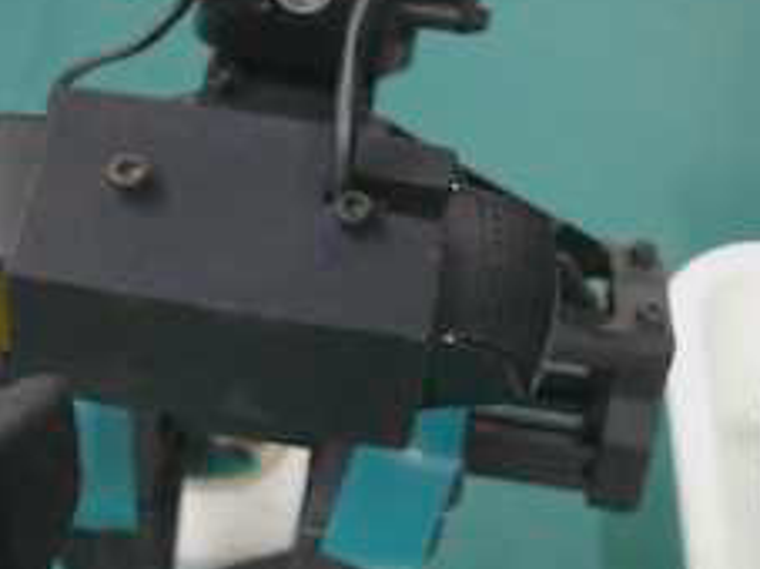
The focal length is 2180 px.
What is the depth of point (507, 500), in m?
0.482
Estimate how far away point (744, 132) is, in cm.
59.9
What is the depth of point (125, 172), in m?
0.292
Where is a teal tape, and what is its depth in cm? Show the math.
Position in the image: (396, 490)
Edge pixels: (349, 467), (446, 504)
Size in the image = sqrt((446 - 349)**2 + (504 - 467)**2) = 104 px
Real size ~ 1.6 cm
Distance from the camera = focal length * real size / size in the image = 2180 * 1.6 / 104 = 33.5 cm
